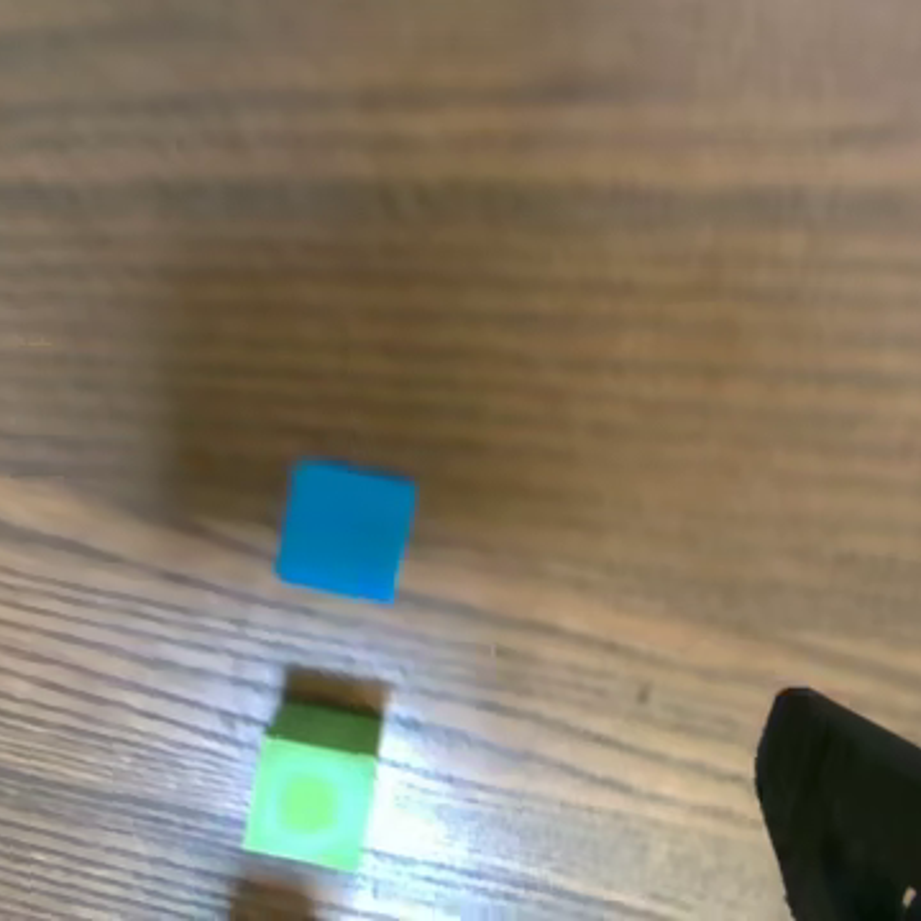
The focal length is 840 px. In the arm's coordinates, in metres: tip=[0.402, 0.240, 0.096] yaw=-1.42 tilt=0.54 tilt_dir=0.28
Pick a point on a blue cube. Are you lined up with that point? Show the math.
Blue cube: pixel (346, 533)
Spot straight below the gripper: (392, 611)
Error right in the image ≈ -0.010 m
Error up in the image ≈ 0.020 m
Image right, in the arm's axes = (cos(yaw), sin(yaw)) = (cos(-1.42), sin(-1.42)) = (0.150, -0.989)
Image up, in the arm's axes = (-sin(yaw), cos(yaw)) = (0.989, 0.150)
Move = error right * image right + error up * image up = -0.010 * (0.150, -0.989) + 0.020 * (0.989, 0.150) = (0.018, 0.013) m
New position = tip + move = (0.402, 0.240) + (0.018, 0.013) = (0.420, 0.253) m
Length of the move = sqrt(0.018^2 + 0.013^2) = 0.022 m
Lined up (within 0.02 m)? 0.022 >= 0.02, so no
